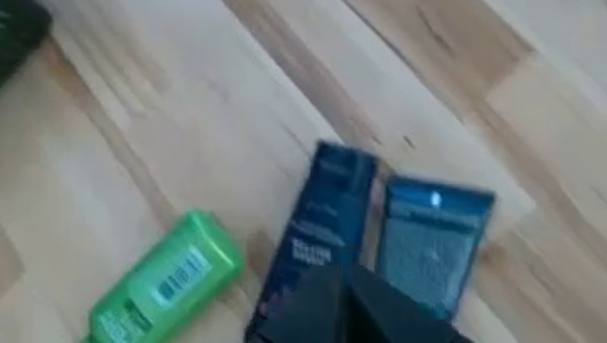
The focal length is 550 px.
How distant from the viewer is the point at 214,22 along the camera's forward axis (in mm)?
290

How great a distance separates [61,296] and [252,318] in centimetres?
11.8

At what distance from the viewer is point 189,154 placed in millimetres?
284

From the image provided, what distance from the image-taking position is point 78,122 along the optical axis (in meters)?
0.308

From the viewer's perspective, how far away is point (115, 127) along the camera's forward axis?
0.300 metres

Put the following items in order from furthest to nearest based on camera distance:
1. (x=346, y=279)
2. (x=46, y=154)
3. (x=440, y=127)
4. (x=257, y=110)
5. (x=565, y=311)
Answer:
(x=46, y=154) → (x=257, y=110) → (x=440, y=127) → (x=565, y=311) → (x=346, y=279)

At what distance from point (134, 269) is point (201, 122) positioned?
82mm

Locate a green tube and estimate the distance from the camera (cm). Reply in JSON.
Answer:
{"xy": [152, 293], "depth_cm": 25.0}

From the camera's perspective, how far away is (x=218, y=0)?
0.291m

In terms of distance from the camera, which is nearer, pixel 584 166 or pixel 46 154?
pixel 584 166

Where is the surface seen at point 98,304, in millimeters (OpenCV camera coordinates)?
(-100, 65, 261)

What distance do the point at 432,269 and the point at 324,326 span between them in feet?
0.518

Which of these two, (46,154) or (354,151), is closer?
(354,151)

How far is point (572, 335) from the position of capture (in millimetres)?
220

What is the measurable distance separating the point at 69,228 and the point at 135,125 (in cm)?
6.9

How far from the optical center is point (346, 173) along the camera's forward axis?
23.6cm

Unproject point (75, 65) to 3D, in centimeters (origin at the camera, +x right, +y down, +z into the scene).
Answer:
(-13.2, -6.1, 31.4)

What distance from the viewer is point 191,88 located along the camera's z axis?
0.289 meters
